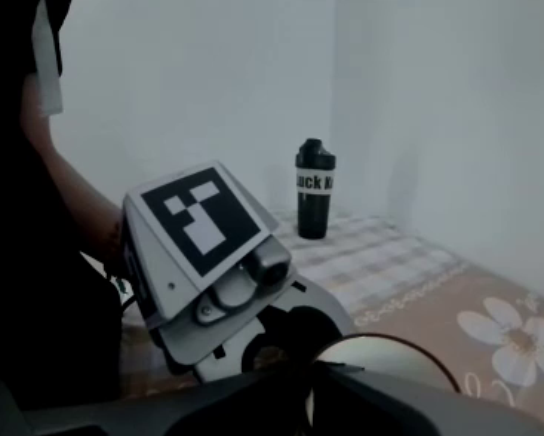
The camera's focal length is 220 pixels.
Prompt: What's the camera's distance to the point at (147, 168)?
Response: Approximately 62.8 cm.

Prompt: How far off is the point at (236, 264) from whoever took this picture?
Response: Approximately 13.6 cm.

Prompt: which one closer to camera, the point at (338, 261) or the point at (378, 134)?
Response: The point at (338, 261).

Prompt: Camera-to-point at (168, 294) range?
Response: Approximately 9.3 cm.

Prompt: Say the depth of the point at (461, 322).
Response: Approximately 21.0 cm.

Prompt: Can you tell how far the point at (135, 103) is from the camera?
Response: Approximately 56.8 cm.

